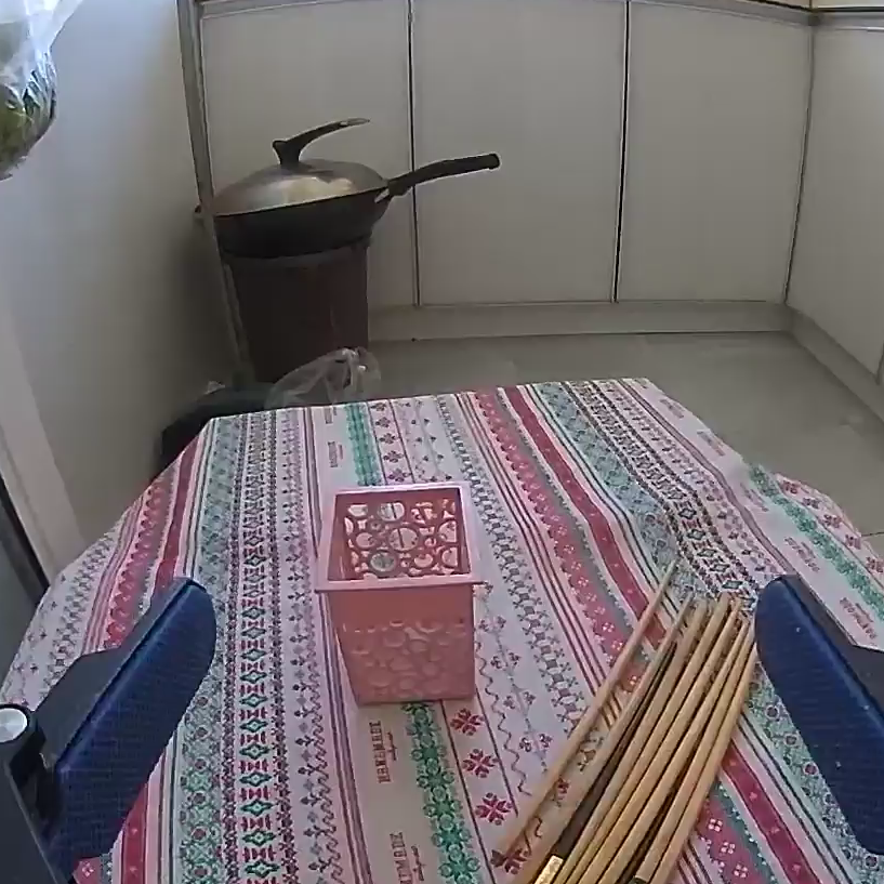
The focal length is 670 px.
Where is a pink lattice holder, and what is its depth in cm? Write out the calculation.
Position in the image: (395, 583)
Opposite edges: (322, 598), (474, 588)
Apparent size = √((474 - 322)² + (598 - 588)²) = 152 px
True size ≈ 7.1 cm
Depth = focal length × true size / apparent size = 670 × 7.1 / 152 = 31.3 cm
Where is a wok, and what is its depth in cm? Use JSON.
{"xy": [293, 208], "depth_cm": 90.3}
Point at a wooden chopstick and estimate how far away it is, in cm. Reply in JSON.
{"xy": [599, 701], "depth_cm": 33.3}
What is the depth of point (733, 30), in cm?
109.2
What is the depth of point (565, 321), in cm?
138.3
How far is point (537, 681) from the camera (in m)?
0.355
